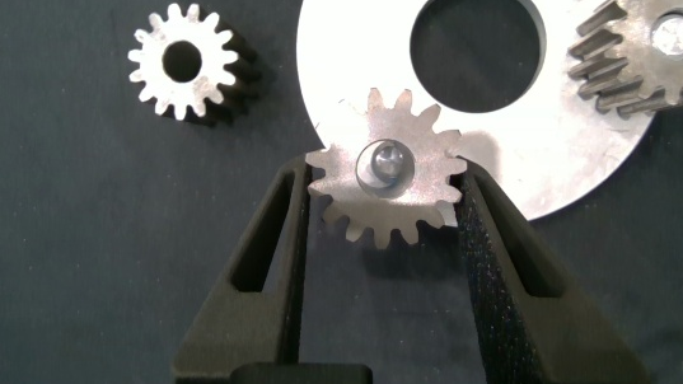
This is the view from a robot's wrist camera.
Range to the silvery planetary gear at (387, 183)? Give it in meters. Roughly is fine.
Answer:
About 0.11 m
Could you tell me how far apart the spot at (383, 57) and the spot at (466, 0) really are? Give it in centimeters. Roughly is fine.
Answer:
About 4 cm
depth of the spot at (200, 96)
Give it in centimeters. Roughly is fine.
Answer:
About 15 cm
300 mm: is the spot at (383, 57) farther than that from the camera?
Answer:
Nope
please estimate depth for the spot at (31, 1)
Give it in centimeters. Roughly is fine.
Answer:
About 18 cm
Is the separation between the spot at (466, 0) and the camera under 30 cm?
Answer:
Yep
